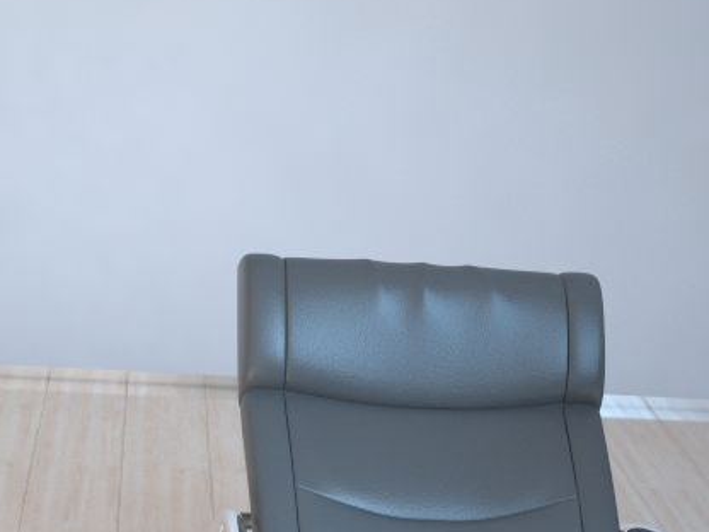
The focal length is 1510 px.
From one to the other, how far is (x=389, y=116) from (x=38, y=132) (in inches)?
42.5

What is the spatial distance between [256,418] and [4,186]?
205 centimetres

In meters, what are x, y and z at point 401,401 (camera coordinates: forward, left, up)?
(2.97, -0.09, -0.27)

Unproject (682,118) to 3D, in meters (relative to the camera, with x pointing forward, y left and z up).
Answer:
(4.82, -1.04, 0.47)

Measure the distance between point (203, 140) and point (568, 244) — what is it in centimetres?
122

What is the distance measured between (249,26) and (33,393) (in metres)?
1.32

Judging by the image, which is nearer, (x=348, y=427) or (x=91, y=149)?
(x=348, y=427)

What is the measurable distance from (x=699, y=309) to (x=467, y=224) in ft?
2.79

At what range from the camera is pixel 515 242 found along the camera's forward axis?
488 cm

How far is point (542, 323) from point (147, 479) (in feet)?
5.16

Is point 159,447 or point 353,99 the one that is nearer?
point 159,447

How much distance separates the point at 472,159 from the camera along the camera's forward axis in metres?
4.78

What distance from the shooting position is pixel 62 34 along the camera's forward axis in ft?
14.8

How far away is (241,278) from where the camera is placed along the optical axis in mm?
3014

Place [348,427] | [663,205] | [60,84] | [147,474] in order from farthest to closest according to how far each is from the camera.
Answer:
[663,205] > [60,84] > [147,474] > [348,427]

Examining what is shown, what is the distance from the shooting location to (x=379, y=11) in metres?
4.61

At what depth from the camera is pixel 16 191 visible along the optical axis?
4.64 metres

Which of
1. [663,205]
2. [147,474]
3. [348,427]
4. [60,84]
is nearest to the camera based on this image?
[348,427]

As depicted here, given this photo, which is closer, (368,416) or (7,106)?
(368,416)

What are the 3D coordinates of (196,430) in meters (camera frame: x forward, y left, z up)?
(4.55, 0.48, -0.50)

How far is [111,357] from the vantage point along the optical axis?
483cm

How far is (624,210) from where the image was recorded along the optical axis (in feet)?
16.1

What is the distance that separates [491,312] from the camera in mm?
3015
